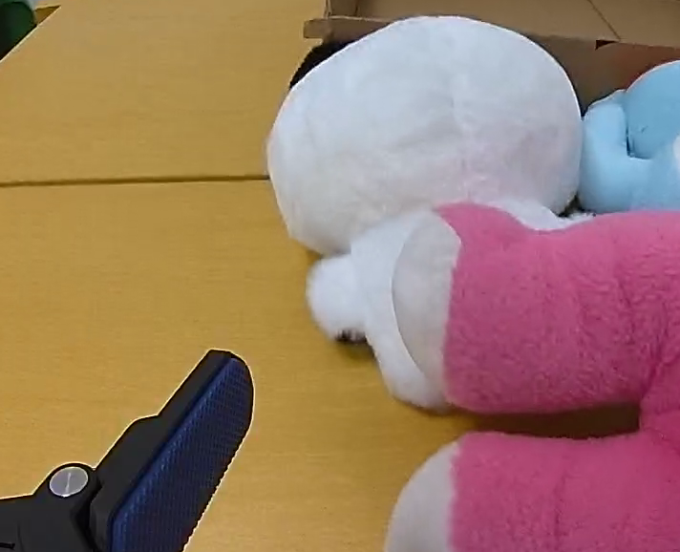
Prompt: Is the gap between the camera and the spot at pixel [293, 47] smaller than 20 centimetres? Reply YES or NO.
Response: NO

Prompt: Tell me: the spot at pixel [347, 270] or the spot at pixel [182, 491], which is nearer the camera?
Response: spot at pixel [182, 491]

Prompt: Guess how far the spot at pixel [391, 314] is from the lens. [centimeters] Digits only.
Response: 24

